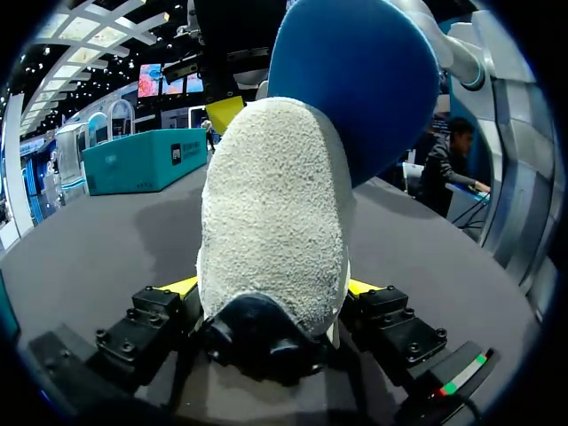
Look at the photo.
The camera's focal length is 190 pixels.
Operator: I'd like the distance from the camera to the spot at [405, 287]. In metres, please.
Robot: 0.134 m.
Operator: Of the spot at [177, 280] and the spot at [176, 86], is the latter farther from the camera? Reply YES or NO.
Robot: YES.
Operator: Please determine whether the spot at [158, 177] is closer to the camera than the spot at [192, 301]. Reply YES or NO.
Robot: NO.
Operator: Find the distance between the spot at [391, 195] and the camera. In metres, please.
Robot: 0.386 m.
